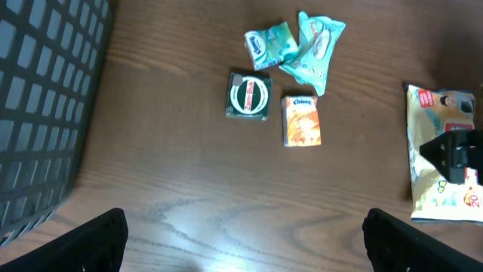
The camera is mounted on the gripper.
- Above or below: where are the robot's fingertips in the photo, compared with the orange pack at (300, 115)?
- The robot's fingertips appear below the orange pack at (300, 115) in the photo.
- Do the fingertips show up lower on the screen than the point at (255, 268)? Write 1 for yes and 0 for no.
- 0.
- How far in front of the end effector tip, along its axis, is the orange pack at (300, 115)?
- 26.3 cm from the fingertips.
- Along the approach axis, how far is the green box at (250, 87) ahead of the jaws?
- 28.6 cm or so.
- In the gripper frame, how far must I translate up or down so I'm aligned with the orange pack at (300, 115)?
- It's 5.8 cm down in the gripper's frame.
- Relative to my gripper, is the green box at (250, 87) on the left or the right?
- The green box at (250, 87)? right.
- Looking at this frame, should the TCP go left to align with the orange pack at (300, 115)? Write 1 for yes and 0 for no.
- 0
